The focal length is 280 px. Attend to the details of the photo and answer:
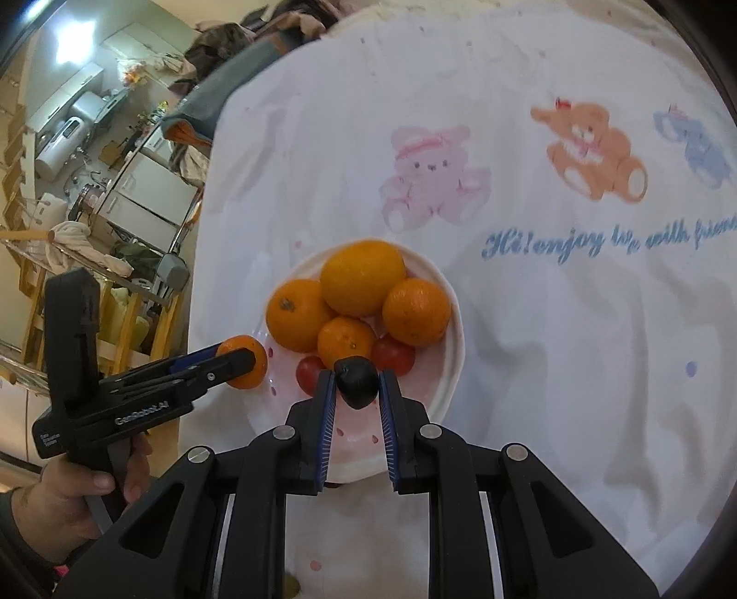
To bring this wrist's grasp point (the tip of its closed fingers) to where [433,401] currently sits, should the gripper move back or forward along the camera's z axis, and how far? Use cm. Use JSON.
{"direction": "forward", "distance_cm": 3.7}

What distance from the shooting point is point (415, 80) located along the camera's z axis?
30.5 cm

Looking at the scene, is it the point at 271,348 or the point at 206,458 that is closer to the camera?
the point at 206,458

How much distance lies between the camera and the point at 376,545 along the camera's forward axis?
0.499ft

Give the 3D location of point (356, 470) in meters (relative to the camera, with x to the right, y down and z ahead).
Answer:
(-0.001, 0.108, 0.166)

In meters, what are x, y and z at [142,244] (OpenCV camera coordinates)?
(-1.754, -0.504, 1.792)

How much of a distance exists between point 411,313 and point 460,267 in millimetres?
65

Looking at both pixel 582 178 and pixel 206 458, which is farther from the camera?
pixel 582 178

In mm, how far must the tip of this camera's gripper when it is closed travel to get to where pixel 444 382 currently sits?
66

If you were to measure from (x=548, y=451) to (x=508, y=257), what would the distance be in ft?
0.431

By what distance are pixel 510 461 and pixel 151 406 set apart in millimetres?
161

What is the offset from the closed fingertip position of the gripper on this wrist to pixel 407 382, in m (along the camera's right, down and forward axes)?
(0.035, 0.018, 0.069)

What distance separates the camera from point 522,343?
15.6cm

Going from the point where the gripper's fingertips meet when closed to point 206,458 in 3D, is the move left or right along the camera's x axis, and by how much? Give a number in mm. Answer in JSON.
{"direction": "left", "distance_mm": 42}

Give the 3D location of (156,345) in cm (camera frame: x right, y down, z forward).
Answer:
(-109.2, 21.0, 125.7)

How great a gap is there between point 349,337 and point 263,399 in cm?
10.9

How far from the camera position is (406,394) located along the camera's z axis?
195 mm

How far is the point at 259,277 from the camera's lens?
1.022 feet

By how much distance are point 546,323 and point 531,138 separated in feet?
0.575

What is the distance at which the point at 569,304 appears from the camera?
0.146 metres

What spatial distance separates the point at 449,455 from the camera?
0.064 metres

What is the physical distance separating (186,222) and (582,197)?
2.634 metres

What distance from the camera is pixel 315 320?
218 millimetres

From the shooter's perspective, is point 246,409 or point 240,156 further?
point 240,156

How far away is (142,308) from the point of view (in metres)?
1.691

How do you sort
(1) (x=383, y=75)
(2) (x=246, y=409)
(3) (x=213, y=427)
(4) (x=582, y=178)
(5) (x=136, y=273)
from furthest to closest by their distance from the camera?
(5) (x=136, y=273), (1) (x=383, y=75), (3) (x=213, y=427), (2) (x=246, y=409), (4) (x=582, y=178)

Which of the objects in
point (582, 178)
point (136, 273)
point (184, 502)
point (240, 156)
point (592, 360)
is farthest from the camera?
point (136, 273)
